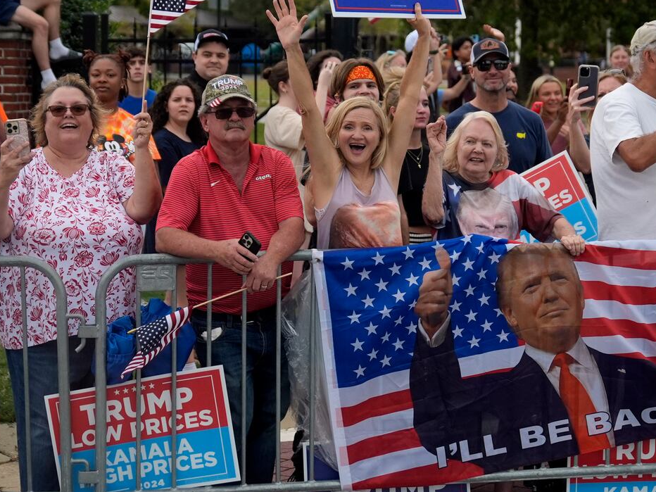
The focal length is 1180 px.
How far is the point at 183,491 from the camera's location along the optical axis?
5.08m

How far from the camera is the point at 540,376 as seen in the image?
5.26 m

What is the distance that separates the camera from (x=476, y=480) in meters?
5.23

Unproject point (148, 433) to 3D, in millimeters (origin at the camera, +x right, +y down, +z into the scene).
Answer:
(-772, 812, 5150)

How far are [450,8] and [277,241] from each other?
1.90m

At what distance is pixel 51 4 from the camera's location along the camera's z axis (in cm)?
1178

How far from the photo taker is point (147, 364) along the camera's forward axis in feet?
16.7

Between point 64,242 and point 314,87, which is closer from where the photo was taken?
point 64,242

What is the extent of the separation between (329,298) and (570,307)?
1.08 metres

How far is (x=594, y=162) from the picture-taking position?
5.70 meters

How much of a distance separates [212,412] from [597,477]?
1.76 meters

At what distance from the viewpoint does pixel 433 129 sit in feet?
18.4

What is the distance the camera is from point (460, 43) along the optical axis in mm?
12235

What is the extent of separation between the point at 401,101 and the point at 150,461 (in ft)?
6.70

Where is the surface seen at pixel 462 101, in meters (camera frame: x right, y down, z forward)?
(1.41, -1.52, 12.25)

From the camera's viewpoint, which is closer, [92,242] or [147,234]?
[92,242]

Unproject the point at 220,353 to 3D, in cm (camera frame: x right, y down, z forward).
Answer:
(-48, 48, 527)

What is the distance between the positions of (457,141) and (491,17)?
2844 centimetres

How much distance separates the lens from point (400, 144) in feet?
18.2

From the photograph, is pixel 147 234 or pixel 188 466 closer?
pixel 188 466

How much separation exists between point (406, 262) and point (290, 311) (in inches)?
23.0
